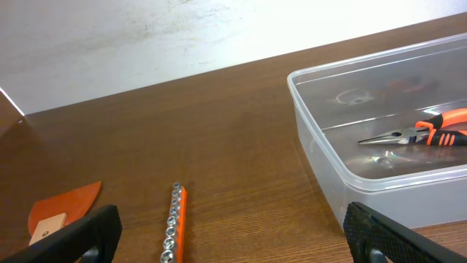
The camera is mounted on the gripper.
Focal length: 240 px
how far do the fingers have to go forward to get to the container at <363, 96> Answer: 23.7 cm.
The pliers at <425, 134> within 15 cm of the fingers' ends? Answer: No.
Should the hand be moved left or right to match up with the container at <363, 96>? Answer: Right.
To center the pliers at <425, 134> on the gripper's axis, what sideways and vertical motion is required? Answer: Right by 23.7 cm; down by 5.8 cm.
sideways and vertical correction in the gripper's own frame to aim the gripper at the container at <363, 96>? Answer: Right by 17.5 cm; down by 2.4 cm.
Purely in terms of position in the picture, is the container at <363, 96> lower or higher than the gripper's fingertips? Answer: Higher.
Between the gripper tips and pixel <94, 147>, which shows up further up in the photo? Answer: Pixel <94, 147>.
